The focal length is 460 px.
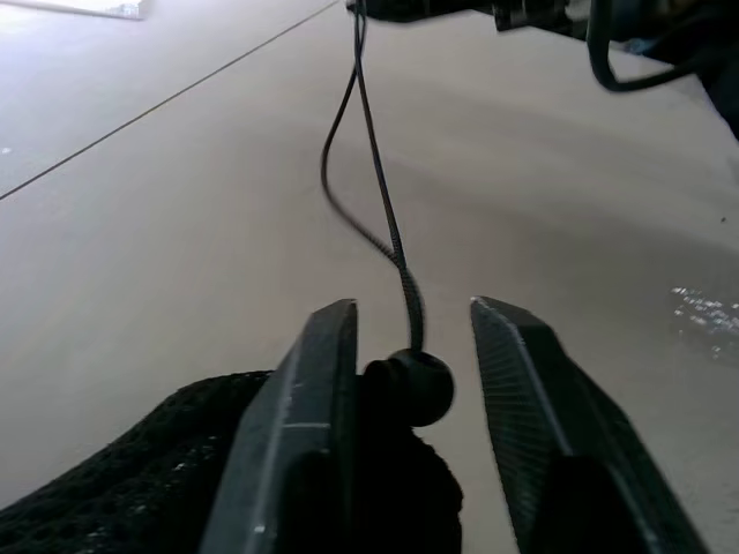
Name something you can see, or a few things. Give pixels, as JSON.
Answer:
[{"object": "round cord bead", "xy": [416, 387]}]

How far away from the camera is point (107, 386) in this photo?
14.4 cm

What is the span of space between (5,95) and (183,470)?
27.8 cm

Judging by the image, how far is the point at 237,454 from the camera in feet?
0.20

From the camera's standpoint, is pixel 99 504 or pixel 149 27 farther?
pixel 149 27

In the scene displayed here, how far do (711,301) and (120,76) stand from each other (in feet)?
1.16

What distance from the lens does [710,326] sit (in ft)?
0.66

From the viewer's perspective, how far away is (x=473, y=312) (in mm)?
100

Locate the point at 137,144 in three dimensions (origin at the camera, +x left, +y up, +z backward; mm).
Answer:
(122, 73, -237)

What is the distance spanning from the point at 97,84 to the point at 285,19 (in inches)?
7.29

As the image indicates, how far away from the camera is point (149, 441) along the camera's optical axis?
0.09m

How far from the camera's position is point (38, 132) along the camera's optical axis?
0.763 ft

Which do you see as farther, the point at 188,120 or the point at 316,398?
the point at 188,120

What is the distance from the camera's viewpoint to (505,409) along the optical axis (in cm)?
7.8

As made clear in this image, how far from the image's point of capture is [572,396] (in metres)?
0.06

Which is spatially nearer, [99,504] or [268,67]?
[99,504]

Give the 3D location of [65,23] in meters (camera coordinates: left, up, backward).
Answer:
(0.217, 0.185, -0.319)

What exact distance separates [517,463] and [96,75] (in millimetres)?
325
